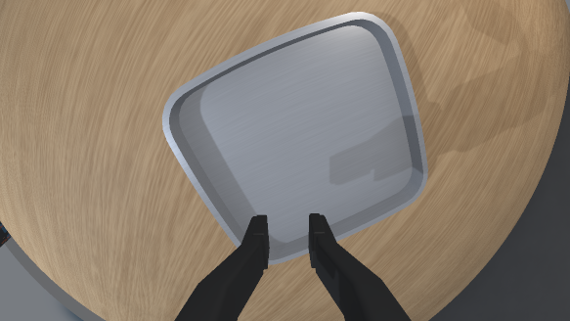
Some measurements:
Say whether the tray located at <303, 133> is located less than 280 mm from the camera that shot this. True or false? Answer: True
I need to know which is nearer the camera, the spot at <159, 55> or the spot at <126, 268>. Answer: The spot at <159, 55>
From the tray located at <303, 133>, how far is the spot at <204, 121> in mm? Answer: 72 mm
Say the depth of the spot at <206, 9>. Answer in mm. Answer: 120 mm
Estimate how far from the lens the spot at <204, 121> is. Answer in mm. Answer: 145 mm
Estimate how far from the lens the spot at <353, 79> is. Answer in mm. Answer: 142 mm
